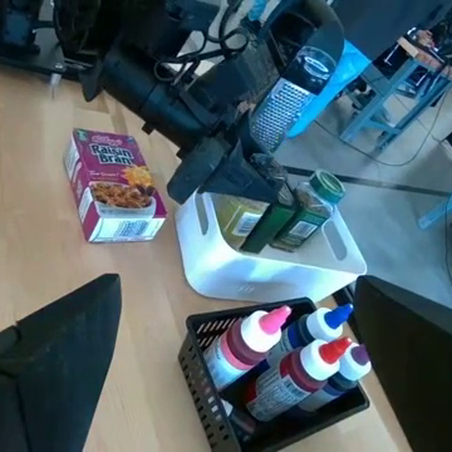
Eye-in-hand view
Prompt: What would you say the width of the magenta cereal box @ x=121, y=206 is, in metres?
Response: About 0.081 metres across.

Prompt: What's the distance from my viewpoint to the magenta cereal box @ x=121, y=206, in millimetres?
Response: Close to 393 millimetres.

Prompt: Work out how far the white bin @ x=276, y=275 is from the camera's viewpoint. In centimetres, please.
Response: 40.4 centimetres from the camera.

